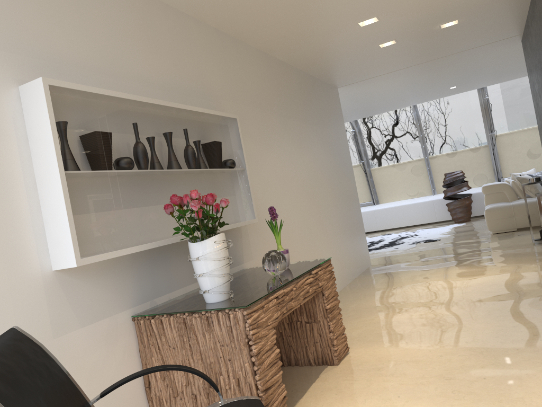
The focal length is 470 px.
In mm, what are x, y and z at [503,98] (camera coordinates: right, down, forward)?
(5505, -2479, 11132)

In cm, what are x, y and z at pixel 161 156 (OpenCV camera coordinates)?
(-69, -30, 296)

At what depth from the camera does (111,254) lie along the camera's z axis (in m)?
2.44

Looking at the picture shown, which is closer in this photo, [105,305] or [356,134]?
[105,305]

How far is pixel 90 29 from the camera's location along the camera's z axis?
2.82 meters

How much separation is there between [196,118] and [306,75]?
10.8 feet

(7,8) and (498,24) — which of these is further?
(498,24)

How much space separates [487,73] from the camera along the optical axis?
344 inches

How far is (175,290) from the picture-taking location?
123 inches

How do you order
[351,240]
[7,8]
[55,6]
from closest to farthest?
1. [7,8]
2. [55,6]
3. [351,240]

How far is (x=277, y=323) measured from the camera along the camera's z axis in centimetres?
264

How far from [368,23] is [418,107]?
7.45 metres

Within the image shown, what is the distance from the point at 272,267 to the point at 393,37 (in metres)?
3.62

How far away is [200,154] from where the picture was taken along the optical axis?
3359mm

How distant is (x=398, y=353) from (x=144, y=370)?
2.10m

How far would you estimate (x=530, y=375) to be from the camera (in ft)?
8.82

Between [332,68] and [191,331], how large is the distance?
15.5 ft

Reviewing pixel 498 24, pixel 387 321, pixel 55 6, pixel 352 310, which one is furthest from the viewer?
pixel 498 24

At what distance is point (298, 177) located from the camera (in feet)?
17.7

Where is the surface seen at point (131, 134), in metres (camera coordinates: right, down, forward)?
(-0.82, -0.40, 2.74)

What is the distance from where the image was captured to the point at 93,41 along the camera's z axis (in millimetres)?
2834

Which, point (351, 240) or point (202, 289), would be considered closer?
point (202, 289)

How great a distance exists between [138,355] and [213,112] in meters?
1.85
